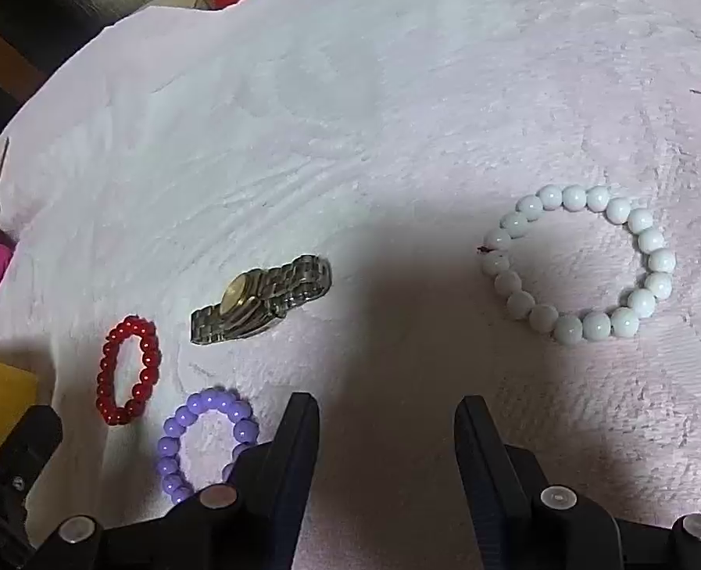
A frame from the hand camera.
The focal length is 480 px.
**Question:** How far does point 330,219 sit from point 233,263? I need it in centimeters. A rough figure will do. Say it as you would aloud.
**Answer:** Six centimetres

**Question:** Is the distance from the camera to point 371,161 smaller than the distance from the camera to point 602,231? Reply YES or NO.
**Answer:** NO

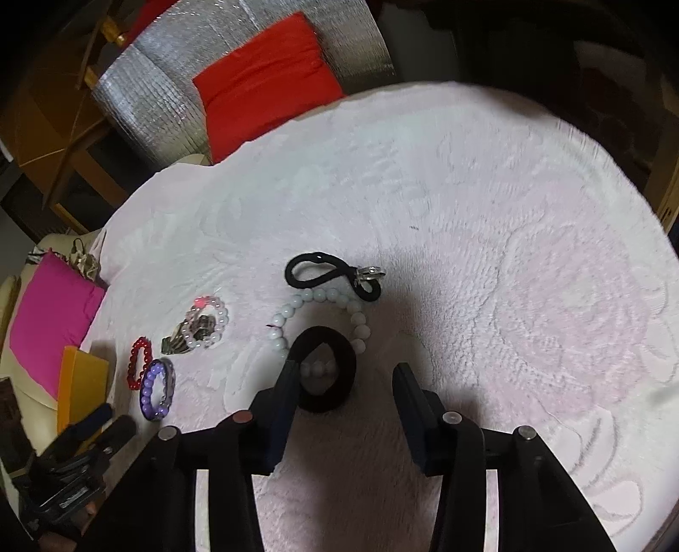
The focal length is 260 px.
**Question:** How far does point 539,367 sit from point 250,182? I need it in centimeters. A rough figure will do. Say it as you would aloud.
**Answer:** Thirty-seven centimetres

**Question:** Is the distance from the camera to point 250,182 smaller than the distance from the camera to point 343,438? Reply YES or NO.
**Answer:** NO

